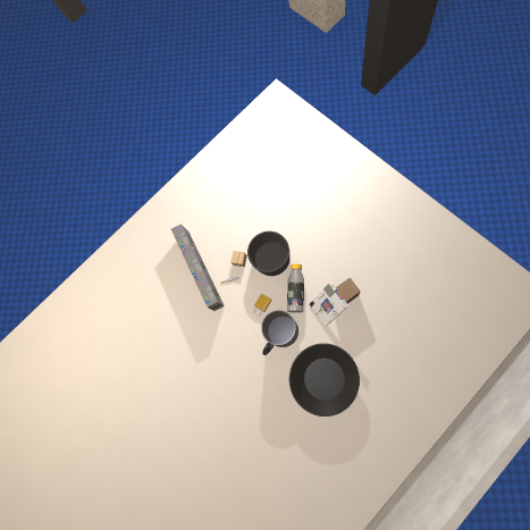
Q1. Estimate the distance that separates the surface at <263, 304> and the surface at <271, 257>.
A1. 14.4 cm

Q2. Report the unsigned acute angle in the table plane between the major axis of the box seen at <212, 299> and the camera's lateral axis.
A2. 63 degrees

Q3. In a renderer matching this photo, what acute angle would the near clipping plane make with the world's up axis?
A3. 73 degrees

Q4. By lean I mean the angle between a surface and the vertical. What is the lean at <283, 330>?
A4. 90 degrees

